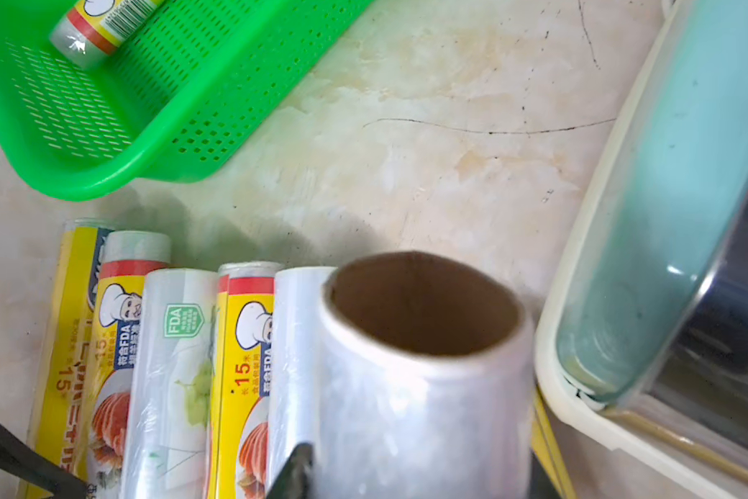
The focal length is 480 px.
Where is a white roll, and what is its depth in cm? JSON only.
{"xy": [171, 383], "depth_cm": 26.6}
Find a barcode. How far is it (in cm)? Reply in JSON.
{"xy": [132, 11], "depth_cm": 38.4}
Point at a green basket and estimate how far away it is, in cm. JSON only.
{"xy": [267, 8], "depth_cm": 25.4}
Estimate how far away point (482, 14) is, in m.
0.327
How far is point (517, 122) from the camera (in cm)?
30.0
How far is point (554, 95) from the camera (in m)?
0.299
